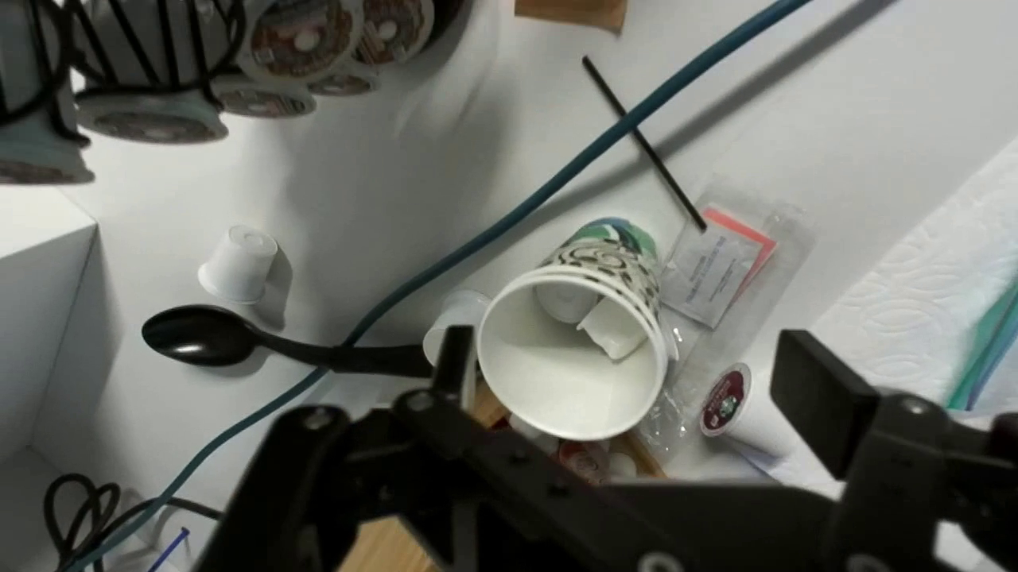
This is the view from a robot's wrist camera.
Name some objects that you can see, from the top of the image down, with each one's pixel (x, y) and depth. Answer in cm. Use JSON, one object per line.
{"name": "black wire rack", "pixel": [65, 37], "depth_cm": 18.8}
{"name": "coffee pod", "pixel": [285, 41], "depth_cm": 21.7}
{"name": "coffee pod", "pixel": [355, 78], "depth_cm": 28.8}
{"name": "coffee pod", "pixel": [238, 94], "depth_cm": 23.9}
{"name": "coffee pod", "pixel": [186, 117], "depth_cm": 23.0}
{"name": "paper cup", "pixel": [615, 253], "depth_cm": 29.7}
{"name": "paper cup", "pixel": [238, 268], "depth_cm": 43.6}
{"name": "white paper towel", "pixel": [906, 326], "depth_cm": 33.0}
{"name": "black plastic spoon", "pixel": [214, 336], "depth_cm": 48.6}
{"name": "clear plastic packet", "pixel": [705, 351], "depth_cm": 37.8}
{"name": "paper cup", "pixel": [548, 372], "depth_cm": 30.4}
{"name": "coffee pod", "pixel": [738, 408], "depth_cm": 34.2}
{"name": "black cable", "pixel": [101, 504], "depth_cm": 70.0}

